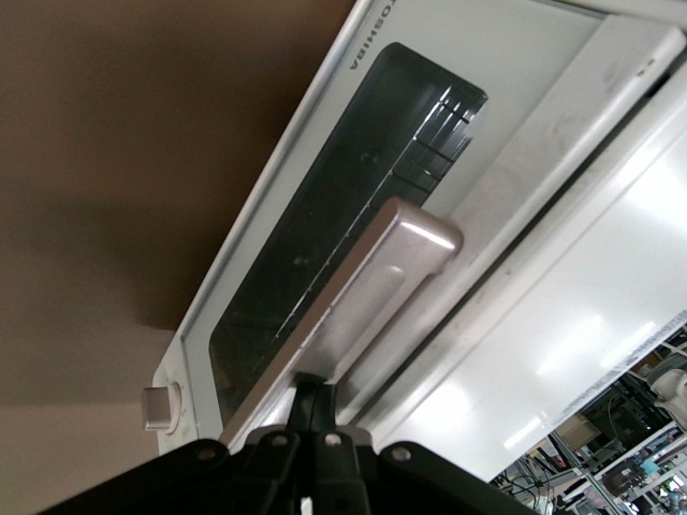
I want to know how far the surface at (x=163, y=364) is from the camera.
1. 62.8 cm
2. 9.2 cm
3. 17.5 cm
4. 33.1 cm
4
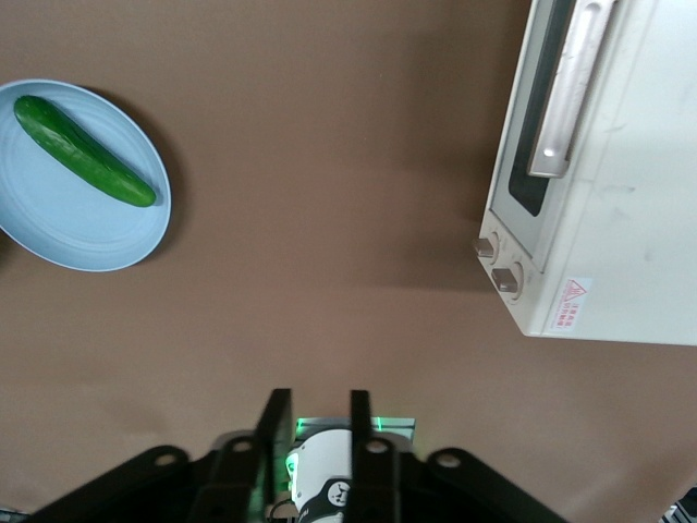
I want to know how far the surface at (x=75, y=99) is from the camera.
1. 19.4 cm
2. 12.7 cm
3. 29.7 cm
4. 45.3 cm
4
